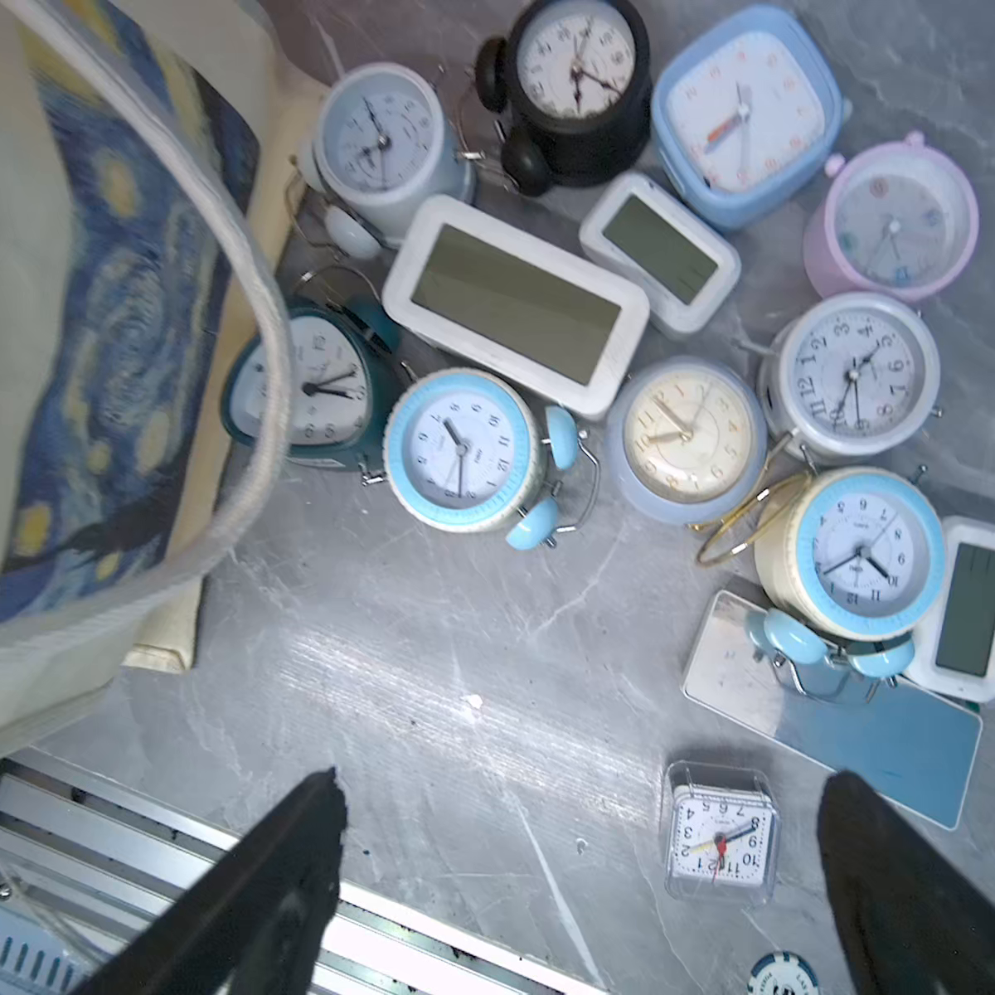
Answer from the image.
Question for the scene: gripper goes 60 centimeters ahead in its facing direction — is the black clock at 566,74 still beyond it? Yes or no?
No
In the left-right direction, how far is the pale blue alarm clock at 461,447 from the fingers? Reply in plain English.
The side offset from the fingertips to the pale blue alarm clock at 461,447 works out to 6.6 centimeters to the left.
Right or left: which way to slide the gripper toward the black clock at 566,74? Reply in plain English.
In this image, the black clock at 566,74 sits on the gripper's left.
What is the remaining forward travel for the fingers to reach the pale blue alarm clock at 461,447? Reply in plain English.
To be level with the pale blue alarm clock at 461,447, the gripper must still advance 21.3 centimeters.
